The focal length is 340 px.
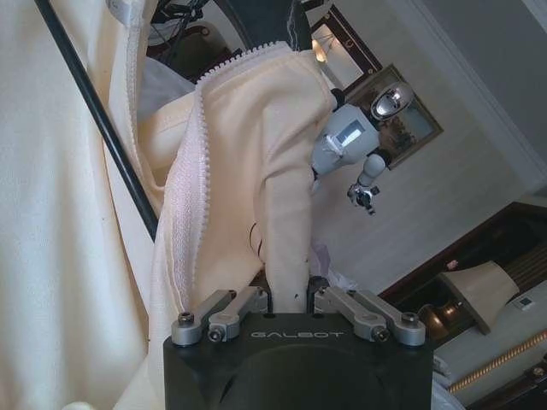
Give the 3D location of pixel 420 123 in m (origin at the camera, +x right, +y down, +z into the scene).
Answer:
(1.447, -0.805, 3.166)

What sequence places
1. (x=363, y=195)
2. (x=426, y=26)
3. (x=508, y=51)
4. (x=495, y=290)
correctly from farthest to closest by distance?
(x=426, y=26), (x=508, y=51), (x=495, y=290), (x=363, y=195)

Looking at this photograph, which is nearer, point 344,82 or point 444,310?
point 444,310

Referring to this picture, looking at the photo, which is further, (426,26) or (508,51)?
(426,26)

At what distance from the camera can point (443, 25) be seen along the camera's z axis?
2.939 metres

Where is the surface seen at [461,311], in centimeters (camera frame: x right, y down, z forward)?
(120.8, 65.3, 207.2)

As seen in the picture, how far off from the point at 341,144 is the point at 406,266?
2.158 meters

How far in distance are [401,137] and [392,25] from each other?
3.403 ft

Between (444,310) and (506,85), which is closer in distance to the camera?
(444,310)

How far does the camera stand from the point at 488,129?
311.4cm

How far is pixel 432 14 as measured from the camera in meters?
2.960

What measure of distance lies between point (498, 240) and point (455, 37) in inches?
74.79

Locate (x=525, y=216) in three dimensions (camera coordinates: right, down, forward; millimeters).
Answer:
(2293, 81, 2954)

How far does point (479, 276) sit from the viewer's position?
2.030 m

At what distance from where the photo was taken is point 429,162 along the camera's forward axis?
3.216 m

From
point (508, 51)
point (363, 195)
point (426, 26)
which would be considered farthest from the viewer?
point (426, 26)

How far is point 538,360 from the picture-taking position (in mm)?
1704

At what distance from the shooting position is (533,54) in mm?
2340

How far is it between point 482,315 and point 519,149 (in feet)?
6.573

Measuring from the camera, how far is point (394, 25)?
307.4cm

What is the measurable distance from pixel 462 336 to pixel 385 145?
1783 mm

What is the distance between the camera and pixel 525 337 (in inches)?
72.94

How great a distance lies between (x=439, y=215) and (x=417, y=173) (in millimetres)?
475
